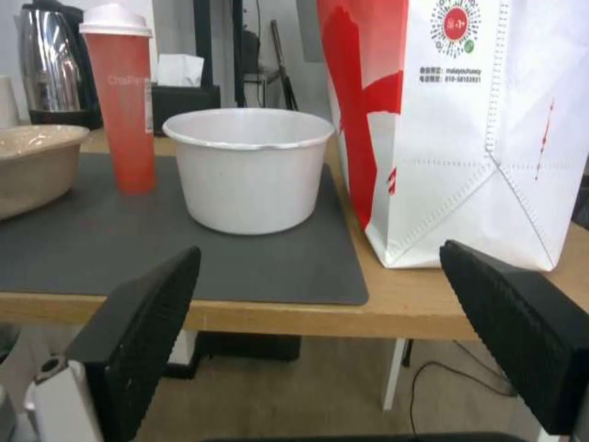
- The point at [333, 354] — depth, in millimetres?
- About 1415 millimetres.
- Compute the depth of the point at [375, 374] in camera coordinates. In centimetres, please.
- About 135.4 centimetres.
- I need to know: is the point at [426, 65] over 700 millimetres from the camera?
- No.
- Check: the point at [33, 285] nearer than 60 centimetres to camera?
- Yes.
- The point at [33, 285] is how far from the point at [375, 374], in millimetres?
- About 1327 millimetres.
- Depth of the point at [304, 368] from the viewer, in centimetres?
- About 134.6 centimetres.
